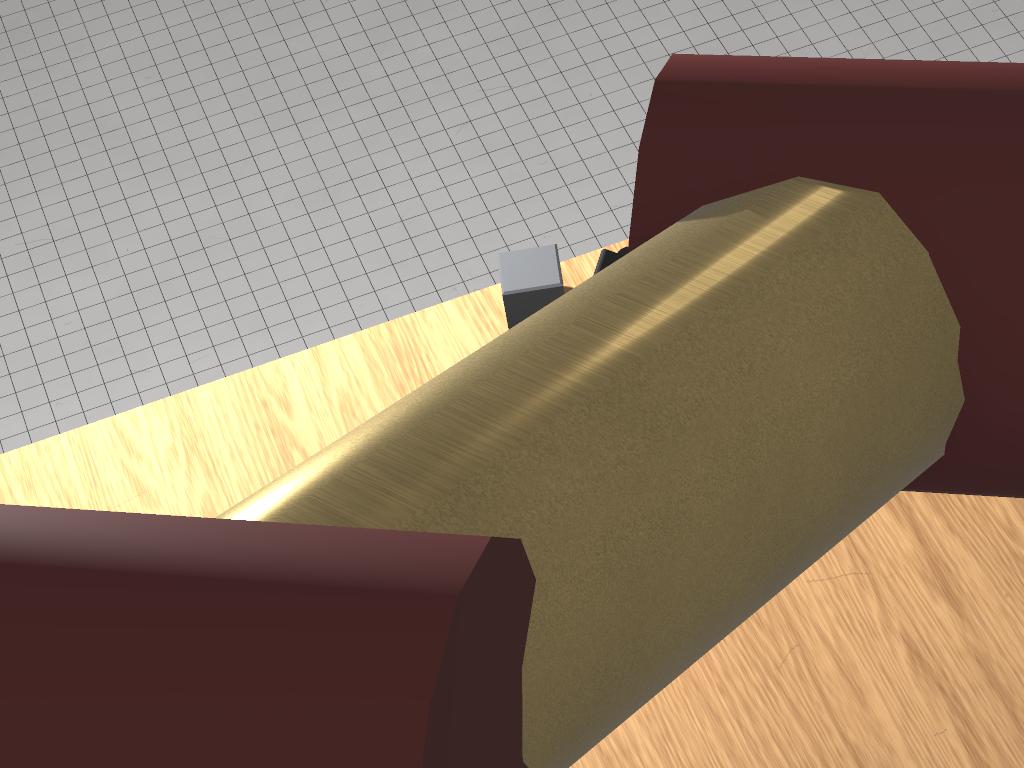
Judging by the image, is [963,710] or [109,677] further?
[963,710]

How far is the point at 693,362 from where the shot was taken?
581mm

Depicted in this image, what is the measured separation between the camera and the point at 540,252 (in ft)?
3.876

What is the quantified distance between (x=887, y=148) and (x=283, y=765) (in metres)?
0.250

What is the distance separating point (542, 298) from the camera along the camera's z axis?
117.2 cm

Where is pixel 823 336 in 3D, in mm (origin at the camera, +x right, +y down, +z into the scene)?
(66, -10, 602)

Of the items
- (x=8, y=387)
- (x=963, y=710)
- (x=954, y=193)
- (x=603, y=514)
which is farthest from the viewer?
(x=8, y=387)

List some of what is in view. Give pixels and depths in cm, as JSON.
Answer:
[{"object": "block", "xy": [529, 281], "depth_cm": 117.0}]

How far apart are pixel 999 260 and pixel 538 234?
154.7cm

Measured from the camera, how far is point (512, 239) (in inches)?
85.48

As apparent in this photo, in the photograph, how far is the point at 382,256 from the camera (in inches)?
85.71

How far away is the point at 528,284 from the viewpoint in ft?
3.836

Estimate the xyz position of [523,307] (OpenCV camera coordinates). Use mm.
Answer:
(5, -32, 1174)

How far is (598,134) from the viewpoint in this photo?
2241 mm

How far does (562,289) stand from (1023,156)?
542 millimetres

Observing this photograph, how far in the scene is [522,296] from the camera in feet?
3.838

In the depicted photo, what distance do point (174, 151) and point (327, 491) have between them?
179.3 centimetres

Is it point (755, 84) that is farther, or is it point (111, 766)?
point (755, 84)
